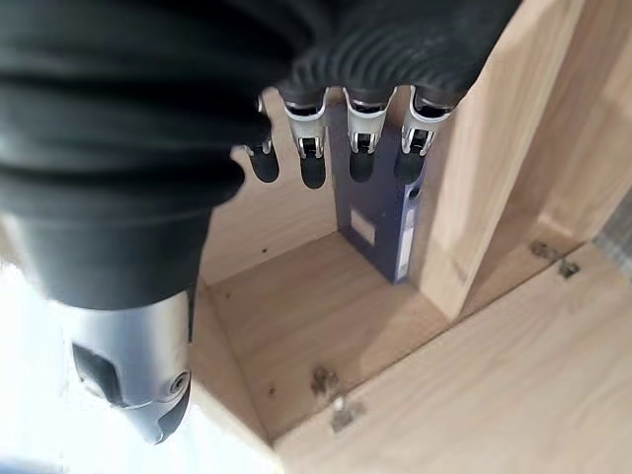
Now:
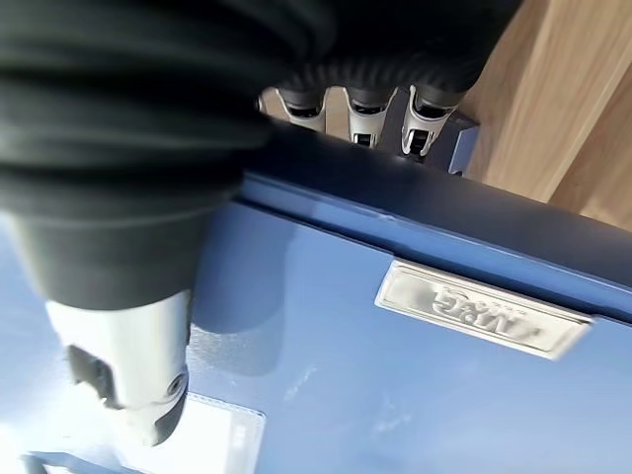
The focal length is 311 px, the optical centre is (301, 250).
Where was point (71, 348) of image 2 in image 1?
on the gripper
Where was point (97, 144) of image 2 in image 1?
on the gripper
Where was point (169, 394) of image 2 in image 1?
on the gripper
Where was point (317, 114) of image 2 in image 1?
on the gripper
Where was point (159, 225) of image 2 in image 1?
on the gripper
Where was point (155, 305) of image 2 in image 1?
on the gripper
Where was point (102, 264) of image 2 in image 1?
on the gripper
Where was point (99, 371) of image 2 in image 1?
on the gripper
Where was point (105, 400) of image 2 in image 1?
on the gripper
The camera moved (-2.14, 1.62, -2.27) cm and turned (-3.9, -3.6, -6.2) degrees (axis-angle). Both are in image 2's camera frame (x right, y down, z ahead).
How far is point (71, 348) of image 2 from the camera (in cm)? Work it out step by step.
Same point in image 1: it moves with the camera, so can't triangulate
Depth by eye ≈ 6.9 cm
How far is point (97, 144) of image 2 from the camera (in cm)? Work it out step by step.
Same point in image 1: it moves with the camera, so can't triangulate
Depth by eye ≈ 4.5 cm
